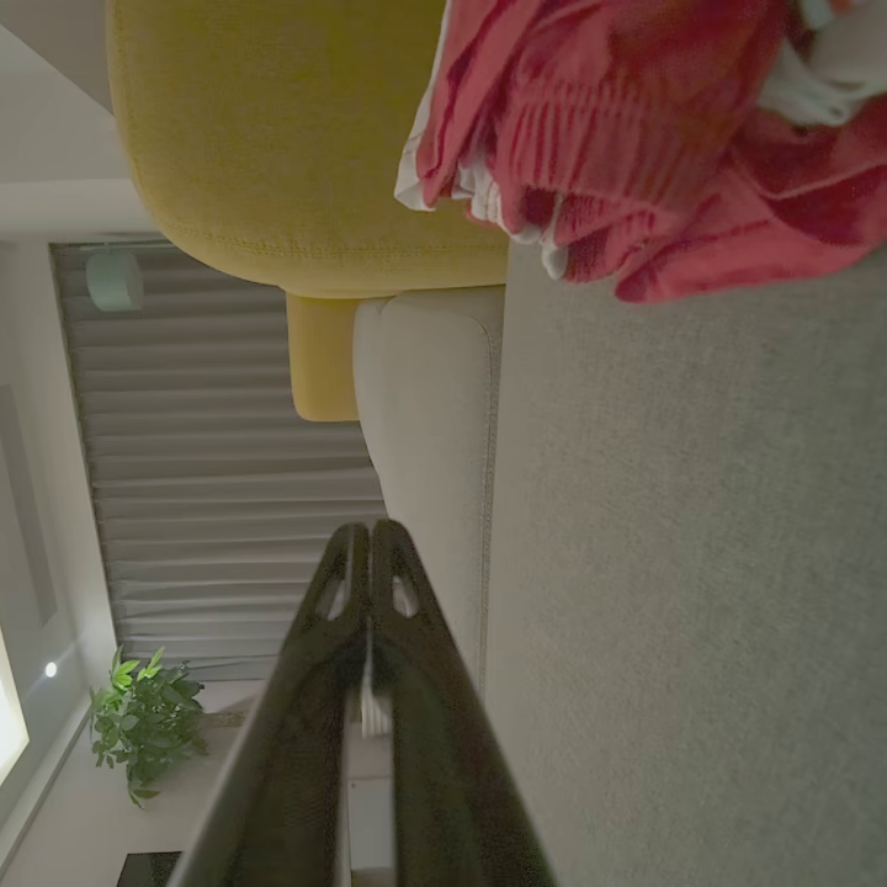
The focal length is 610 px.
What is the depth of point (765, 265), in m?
0.150
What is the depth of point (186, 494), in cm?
410.3
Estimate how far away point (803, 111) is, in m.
0.112
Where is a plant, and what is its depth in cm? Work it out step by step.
Position in the image: (147, 710)
Edges: (98, 756), (188, 679)
Apparent size = sqrt((188 - 98)^2 + (756 - 679)^2) = 118 px
Real size ≈ 69.0 cm
Distance = focal length * real size / apparent size = 610 * 69.0 / 118 = 356.7 cm
